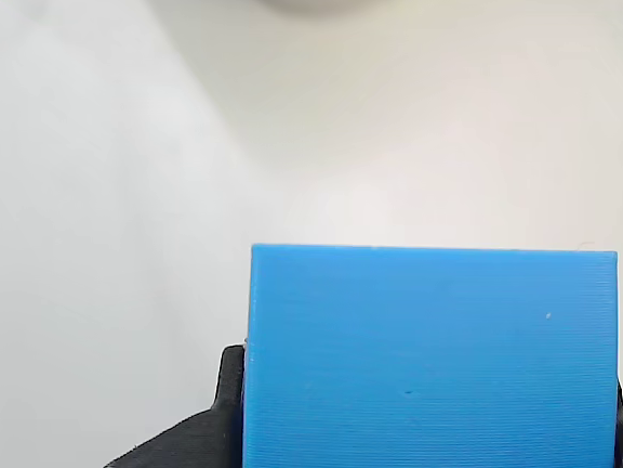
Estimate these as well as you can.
> Find the real distance, not the image one, between the point at [302, 126] and the point at [501, 0].
[A] 11.5 centimeters [B] 6.8 centimeters
[A] 11.5 centimeters
> Along the viewing direction, how far away is the point at [70, 319]?
[A] 28.1 centimeters [B] 53.8 centimeters
[A] 28.1 centimeters
> need distance the point at [438, 92] to the point at [70, 319]
[A] 17.9 centimeters [B] 8.7 centimeters
[A] 17.9 centimeters
> Tell me the distance from the viewpoint to the point at [505, 87].
[A] 31.0 centimeters [B] 19.4 centimeters
[A] 31.0 centimeters
> Can you tell how far the point at [501, 0] is from the camera?
[A] 58.5 centimeters [B] 32.4 centimeters
[B] 32.4 centimeters
> Distance of the point at [302, 126] from the lens?
[A] 30.5 centimeters [B] 62.8 centimeters [C] 266.2 centimeters [D] 129.3 centimeters
[A] 30.5 centimeters
